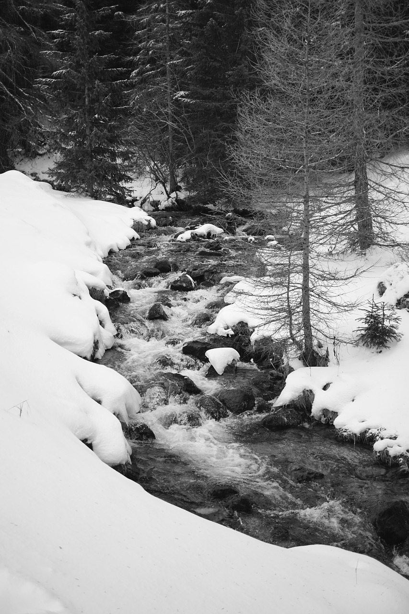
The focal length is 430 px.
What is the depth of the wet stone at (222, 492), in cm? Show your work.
Edge pixels: (211, 496), (234, 487)
True size ≈ 33.5 cm
Size in pixels = √((234 - 211)² + (496 - 487)²) = 25 px
Depth = focal length · true size / size in pixels = 430 · 33.5 / 25 = 576.2 cm
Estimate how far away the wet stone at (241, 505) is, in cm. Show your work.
Edge pixels: (225, 502), (253, 507)
True size ≈ 37.1 cm
Size in pixels = √((253 - 225)² + (507 - 502)²) = 28 px
Depth = focal length · true size / size in pixels = 430 · 37.1 / 28 = 569.8 cm
